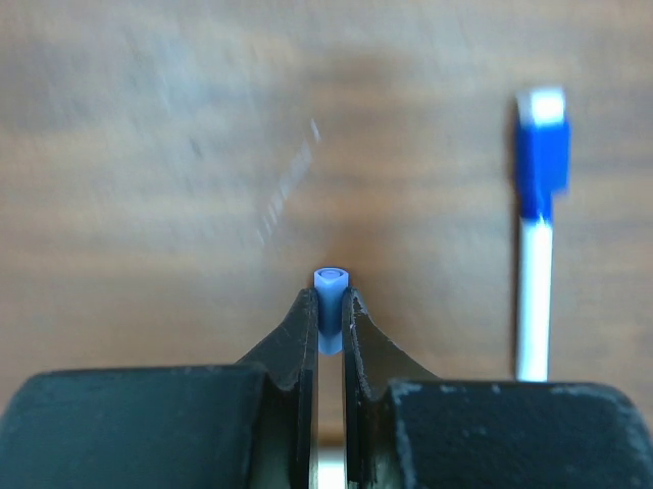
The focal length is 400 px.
what depth is the small blue-purple pen cap located at (331,277) at
No need to be exact. Spell it out.
Answer:
Fourteen centimetres
Determine whether the spot at (185,77) is positioned farther from the camera than the spot at (629,337).
Answer:
No
Is distance camera to the blue-capped pen located at (538,219) smaller than 6 centimetres?
Answer:
No
I want to know how far the spot at (200,120) is from the camera. No need to be exact. Spell it out.
Answer:
Fourteen centimetres
Depth estimate for the spot at (61,335), please. No need to be exact. Spell it out.
Answer:
Seventeen centimetres
